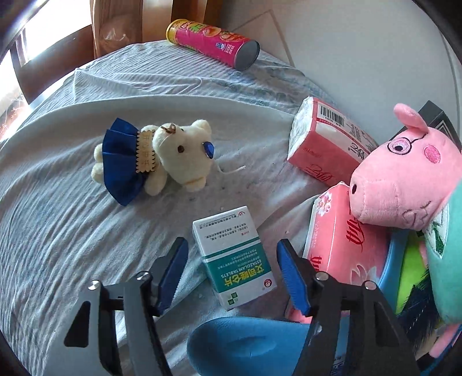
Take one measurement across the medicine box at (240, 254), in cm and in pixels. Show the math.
Physical span ≈ 3.6 cm
Edge pixels: (205, 268), (263, 246)
Span in pixels = √((263 − 205)² + (268 − 246)²) = 62 px
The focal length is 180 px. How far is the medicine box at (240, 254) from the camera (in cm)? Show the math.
Depth = focal length × physical span ÷ span in pixels = 180 × 3.6 ÷ 62 = 10.5 cm
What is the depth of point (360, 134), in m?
0.156
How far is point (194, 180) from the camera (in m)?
0.136
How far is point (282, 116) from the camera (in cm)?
20.6
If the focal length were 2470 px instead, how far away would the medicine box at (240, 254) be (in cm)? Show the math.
Depth = focal length × physical span ÷ span in pixels = 2470 × 3.6 ÷ 62 = 143.4 cm
